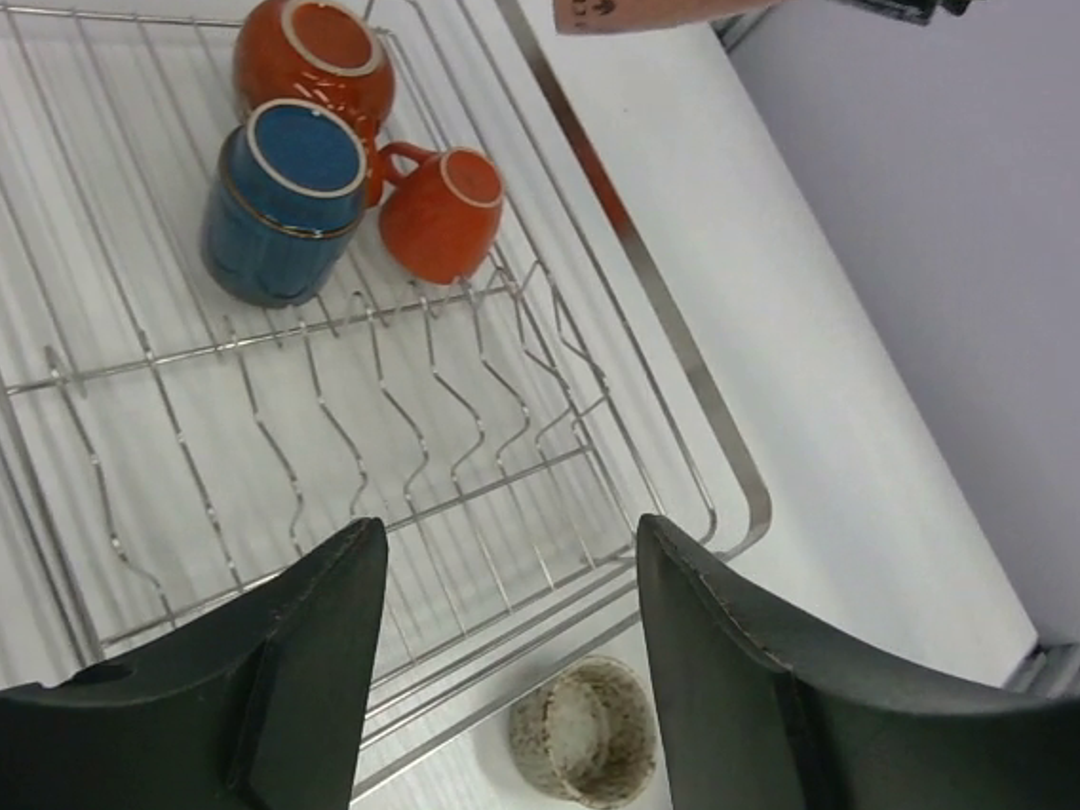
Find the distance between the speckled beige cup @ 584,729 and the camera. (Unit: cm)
39.8 cm
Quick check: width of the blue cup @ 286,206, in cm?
5.9 cm
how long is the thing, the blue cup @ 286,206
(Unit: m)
0.096 m
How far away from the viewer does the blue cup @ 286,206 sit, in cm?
30.7 cm
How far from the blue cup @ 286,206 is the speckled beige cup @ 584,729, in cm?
30.0 cm
